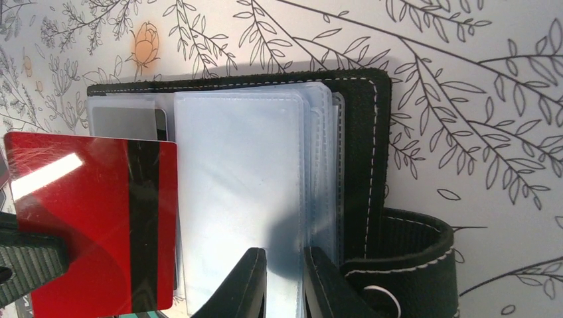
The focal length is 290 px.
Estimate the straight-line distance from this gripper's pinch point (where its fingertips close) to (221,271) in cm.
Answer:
3.0

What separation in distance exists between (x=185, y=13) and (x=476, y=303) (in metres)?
0.141

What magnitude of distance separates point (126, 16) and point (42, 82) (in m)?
0.102

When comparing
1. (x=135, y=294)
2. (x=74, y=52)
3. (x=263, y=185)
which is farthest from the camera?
(x=74, y=52)

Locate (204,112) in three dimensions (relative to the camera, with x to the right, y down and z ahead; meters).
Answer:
(-0.028, -0.017, 0.100)

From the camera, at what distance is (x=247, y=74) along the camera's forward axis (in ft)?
0.342

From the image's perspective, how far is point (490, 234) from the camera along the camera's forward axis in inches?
2.93

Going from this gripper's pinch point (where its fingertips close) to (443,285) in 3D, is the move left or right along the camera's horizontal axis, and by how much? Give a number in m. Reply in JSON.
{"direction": "right", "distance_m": 0.039}

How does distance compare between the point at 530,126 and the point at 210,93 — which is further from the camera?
the point at 210,93

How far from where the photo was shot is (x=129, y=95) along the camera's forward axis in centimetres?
13.0

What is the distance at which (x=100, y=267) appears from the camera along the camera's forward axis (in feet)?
0.379

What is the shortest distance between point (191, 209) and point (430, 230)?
0.273ft

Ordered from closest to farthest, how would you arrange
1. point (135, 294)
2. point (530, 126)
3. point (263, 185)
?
point (530, 126), point (263, 185), point (135, 294)

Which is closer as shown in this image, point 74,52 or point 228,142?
point 228,142

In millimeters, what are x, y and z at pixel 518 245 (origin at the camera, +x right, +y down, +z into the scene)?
(60, 21, 72)

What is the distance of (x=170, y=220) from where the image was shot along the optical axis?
4.70 inches

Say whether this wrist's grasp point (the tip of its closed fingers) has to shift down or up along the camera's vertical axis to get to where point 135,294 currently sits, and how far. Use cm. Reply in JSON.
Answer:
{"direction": "down", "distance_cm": 2.5}

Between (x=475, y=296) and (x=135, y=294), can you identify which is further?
(x=135, y=294)

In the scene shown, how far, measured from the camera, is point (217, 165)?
10.1 centimetres

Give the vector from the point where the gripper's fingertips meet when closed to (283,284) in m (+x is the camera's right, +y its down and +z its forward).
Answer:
(-0.002, 0.008, 0.001)

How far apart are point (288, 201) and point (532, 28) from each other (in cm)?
7.4

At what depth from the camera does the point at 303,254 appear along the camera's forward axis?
8.9cm

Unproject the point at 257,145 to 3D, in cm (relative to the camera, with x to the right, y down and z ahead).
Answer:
(-0.8, -0.5, 9.1)

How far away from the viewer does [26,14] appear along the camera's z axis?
18.1cm

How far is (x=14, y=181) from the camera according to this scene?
9.6 cm

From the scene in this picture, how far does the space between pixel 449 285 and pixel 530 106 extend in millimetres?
49

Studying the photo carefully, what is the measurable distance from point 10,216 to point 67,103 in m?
0.093
